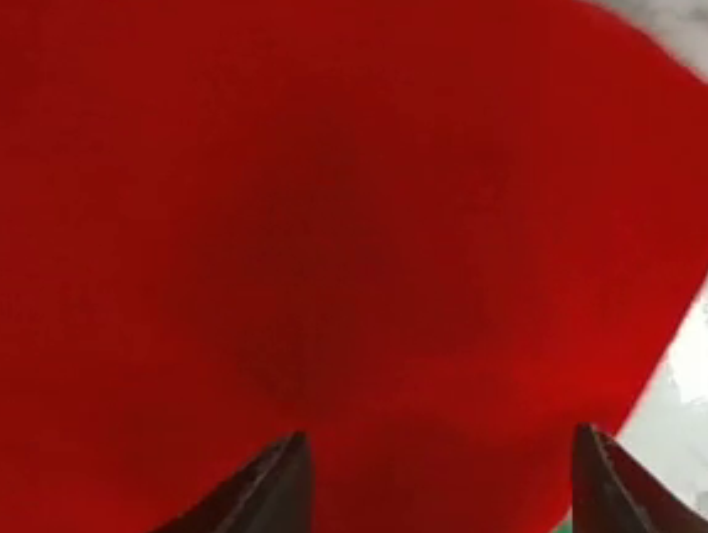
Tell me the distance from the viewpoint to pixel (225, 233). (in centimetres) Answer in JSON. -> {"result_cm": 16.2}
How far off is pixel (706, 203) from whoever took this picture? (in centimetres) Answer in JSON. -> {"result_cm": 16.1}
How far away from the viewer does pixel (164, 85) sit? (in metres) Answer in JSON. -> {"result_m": 0.157}
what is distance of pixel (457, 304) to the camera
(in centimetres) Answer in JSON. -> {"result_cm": 16.5}
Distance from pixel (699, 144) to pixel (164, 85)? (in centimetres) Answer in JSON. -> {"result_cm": 8.8}
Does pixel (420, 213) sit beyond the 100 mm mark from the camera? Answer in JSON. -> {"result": true}
